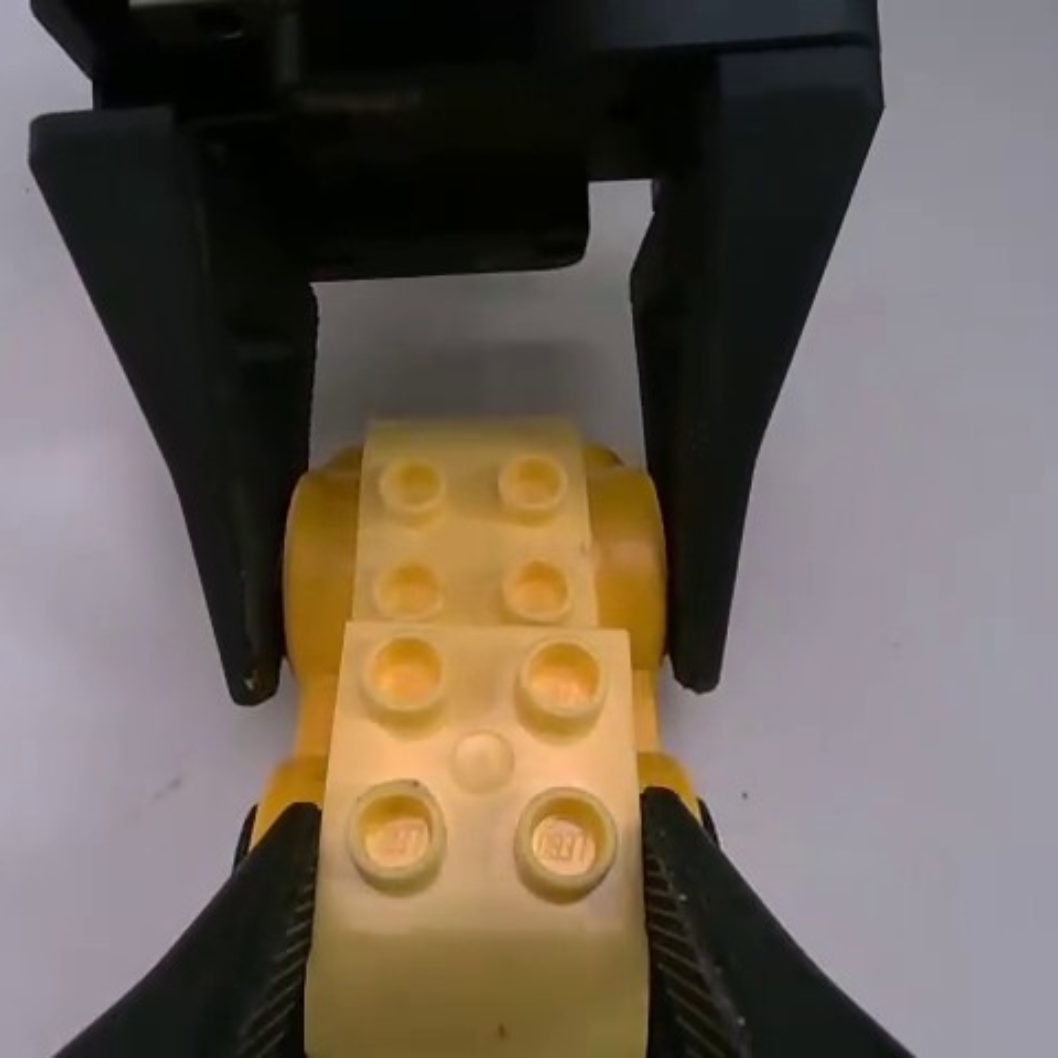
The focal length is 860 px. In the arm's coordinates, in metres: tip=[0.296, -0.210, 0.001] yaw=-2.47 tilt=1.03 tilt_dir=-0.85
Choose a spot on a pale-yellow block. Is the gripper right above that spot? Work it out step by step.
Pale-yellow block: pixel (477, 920)
Where the gripper would land: (468, 849)
Error right in the picture: about 0.002 m
Error up in the picture: about -0.009 m
Picture right, in the arm's axes = (cos(yaw), sin(yaw)) = (cos(-2.47), sin(-2.47)) = (-0.783, -0.622)
Picture up, in the arm's axes = (-sin(yaw), cos(yaw)) = (0.622, -0.783)
Move = error right * picture right + error up * picture up = 0.002 * (-0.783, -0.622) + (-0.009) * (0.622, -0.783) = (-0.007, 0.006) m
Target = tip + move = (0.296, -0.210) + (-0.007, 0.006) = (0.289, -0.204) m
Length of the move = sqrt((-0.007)^2 + 0.006^2) = 0.009 m
Lined up (within 0.02 m)? 0.009 < 0.02, so yes
